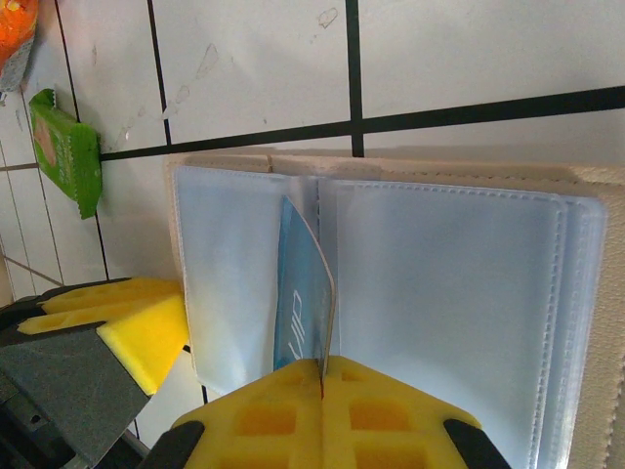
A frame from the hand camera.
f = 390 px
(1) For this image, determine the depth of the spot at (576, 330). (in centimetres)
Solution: 7.6 cm
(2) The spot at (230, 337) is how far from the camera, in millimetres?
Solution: 149 mm
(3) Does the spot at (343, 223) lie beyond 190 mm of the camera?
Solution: Nope
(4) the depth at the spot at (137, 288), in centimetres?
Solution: 18.0 cm
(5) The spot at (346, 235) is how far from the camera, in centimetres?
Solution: 10.7 cm
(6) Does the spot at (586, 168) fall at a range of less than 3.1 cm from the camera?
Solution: Nope
